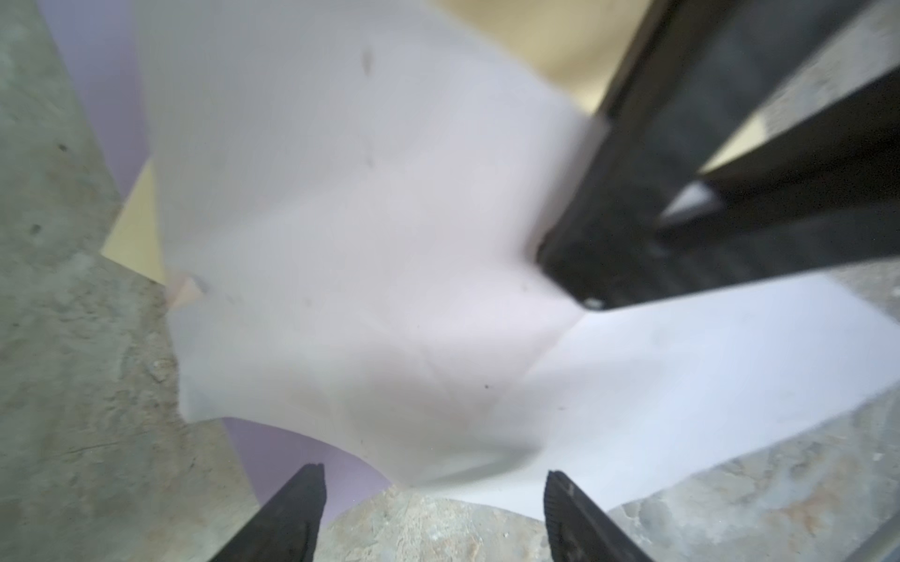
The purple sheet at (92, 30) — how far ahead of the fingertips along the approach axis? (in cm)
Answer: 7.6 cm
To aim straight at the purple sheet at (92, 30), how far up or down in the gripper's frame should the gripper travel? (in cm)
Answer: Up by 11.7 cm
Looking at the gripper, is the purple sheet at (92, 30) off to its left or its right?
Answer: Left
